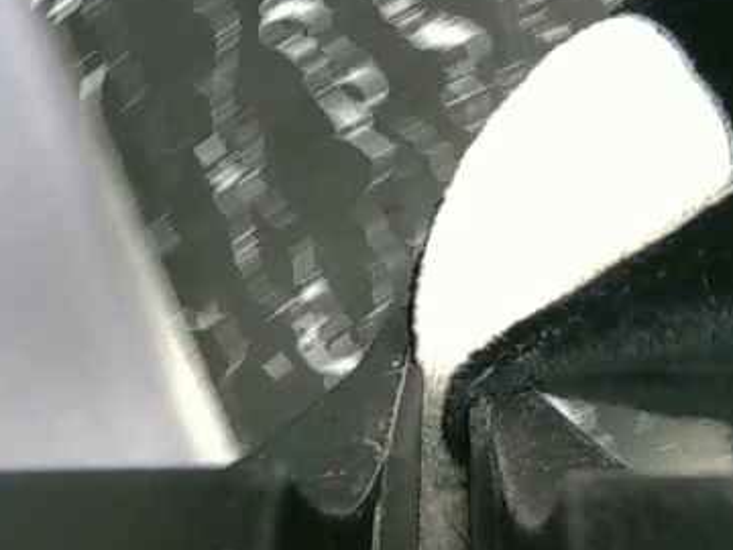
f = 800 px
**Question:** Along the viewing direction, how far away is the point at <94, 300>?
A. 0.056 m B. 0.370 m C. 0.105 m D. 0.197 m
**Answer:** B

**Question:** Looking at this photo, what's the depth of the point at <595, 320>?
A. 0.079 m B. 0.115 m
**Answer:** B

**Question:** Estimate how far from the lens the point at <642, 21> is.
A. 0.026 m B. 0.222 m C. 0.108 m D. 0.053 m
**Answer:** C

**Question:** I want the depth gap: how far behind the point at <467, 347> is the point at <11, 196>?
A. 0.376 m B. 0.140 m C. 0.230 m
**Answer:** C

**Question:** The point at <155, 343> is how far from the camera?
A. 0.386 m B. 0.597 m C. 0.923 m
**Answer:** A

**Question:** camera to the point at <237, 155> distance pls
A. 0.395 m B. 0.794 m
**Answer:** A

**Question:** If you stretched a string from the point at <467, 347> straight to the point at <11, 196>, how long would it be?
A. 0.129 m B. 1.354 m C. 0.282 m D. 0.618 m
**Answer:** C

